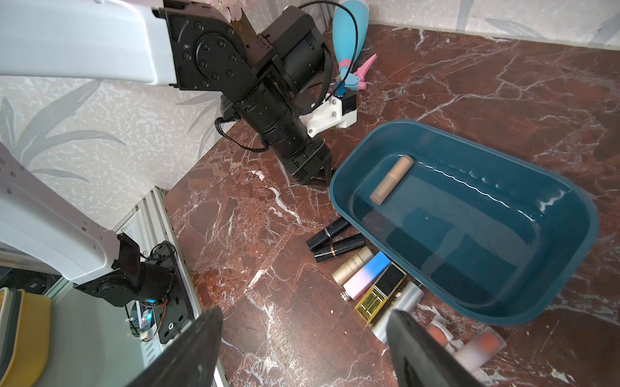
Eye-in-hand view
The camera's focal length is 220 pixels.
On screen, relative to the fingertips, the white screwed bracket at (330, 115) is higher.
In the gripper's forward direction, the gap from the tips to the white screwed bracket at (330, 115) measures 285 millimeters.
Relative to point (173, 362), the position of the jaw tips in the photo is higher.
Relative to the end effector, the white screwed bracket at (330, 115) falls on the right.
